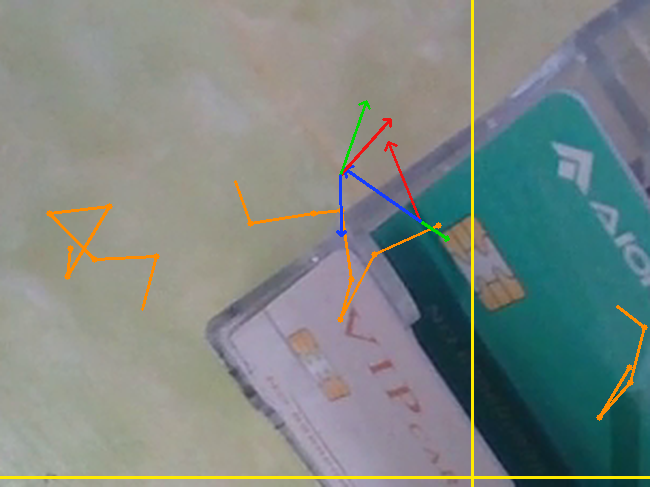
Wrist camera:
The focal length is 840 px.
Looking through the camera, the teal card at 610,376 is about 0.09 m away.
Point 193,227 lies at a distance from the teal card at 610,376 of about 0.08 m.
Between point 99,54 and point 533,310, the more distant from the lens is point 99,54.
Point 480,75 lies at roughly 0.14 m from the camera.
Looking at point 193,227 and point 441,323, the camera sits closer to point 441,323.
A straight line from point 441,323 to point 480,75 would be 0.06 m long.
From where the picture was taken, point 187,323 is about 0.15 m away.
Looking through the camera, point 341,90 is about 0.15 m away.
